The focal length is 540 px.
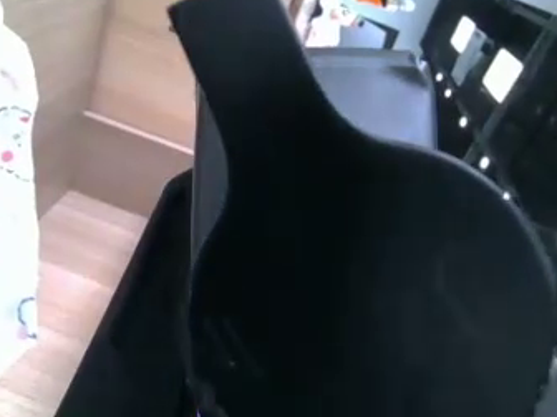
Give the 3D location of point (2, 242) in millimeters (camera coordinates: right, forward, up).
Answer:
(-253, 480, -31)

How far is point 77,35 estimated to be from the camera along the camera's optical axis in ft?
2.319

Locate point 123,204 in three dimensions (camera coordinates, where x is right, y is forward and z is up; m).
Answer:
(-0.255, 0.875, 0.007)

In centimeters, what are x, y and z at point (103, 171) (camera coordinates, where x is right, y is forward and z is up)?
(-28.1, 85.4, 6.0)

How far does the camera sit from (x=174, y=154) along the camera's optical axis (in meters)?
0.825

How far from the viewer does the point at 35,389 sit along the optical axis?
0.567 metres

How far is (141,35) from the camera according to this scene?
0.783m

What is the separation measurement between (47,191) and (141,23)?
28.7cm

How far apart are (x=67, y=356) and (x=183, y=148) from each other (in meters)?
0.358

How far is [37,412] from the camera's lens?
545mm

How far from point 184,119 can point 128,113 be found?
8.9cm

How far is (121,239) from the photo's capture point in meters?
0.831

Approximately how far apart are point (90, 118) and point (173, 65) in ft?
0.509

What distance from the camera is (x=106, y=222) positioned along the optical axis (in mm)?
857

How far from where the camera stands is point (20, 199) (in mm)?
496

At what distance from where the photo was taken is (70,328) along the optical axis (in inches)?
25.64

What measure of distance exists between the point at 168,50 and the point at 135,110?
0.349ft

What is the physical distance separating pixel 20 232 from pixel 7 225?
0.015 metres
